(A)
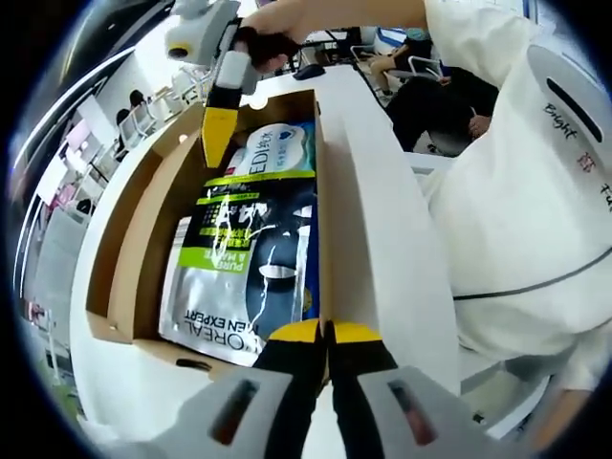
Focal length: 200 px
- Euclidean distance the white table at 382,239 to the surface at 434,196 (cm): 12.1
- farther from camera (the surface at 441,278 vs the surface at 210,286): surface at 441,278
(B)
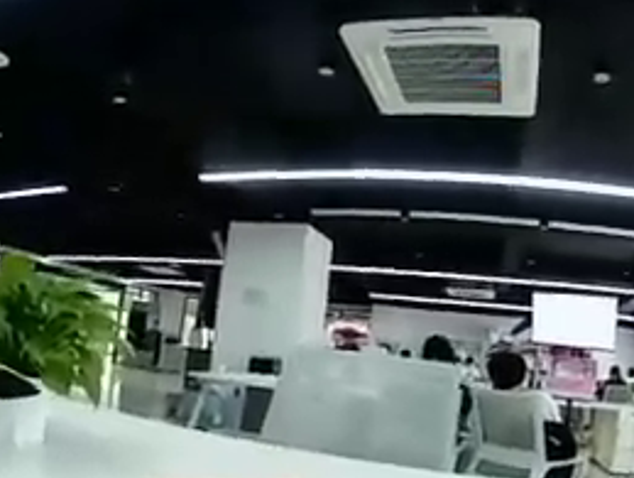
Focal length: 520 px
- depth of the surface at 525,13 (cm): 222.2
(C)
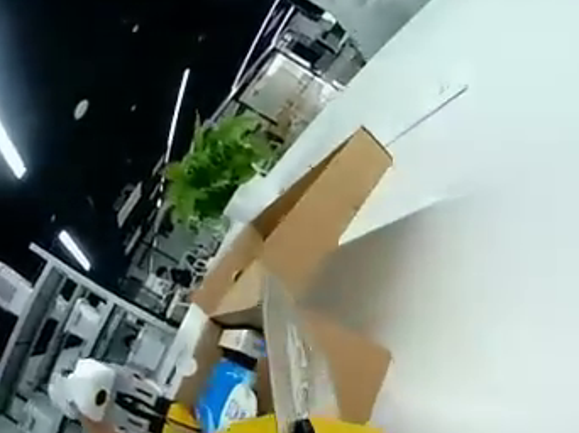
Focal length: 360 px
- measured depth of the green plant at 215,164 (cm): 91.7
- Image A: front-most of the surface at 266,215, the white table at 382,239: surface at 266,215
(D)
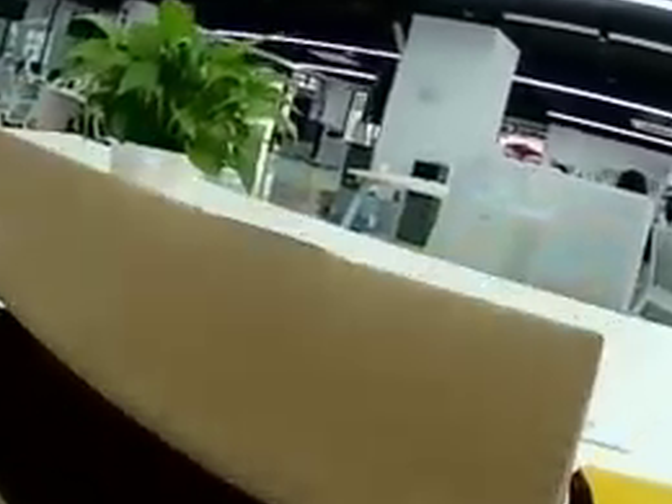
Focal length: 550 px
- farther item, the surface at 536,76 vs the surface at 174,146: surface at 536,76
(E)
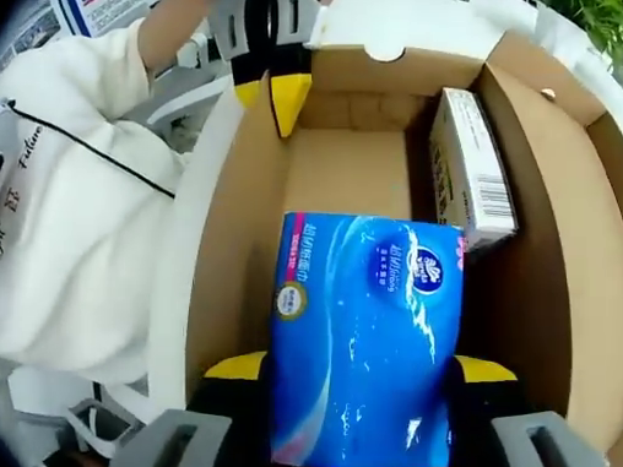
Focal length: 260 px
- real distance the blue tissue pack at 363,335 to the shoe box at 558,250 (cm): 9.6
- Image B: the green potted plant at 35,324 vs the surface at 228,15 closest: green potted plant at 35,324
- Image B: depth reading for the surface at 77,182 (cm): 477.7
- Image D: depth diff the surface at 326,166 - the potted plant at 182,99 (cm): 481.0
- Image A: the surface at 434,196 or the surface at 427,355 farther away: surface at 434,196
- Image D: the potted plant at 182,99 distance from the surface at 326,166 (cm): 485.5
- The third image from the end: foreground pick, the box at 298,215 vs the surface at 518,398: surface at 518,398
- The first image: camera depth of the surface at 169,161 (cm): 22.7
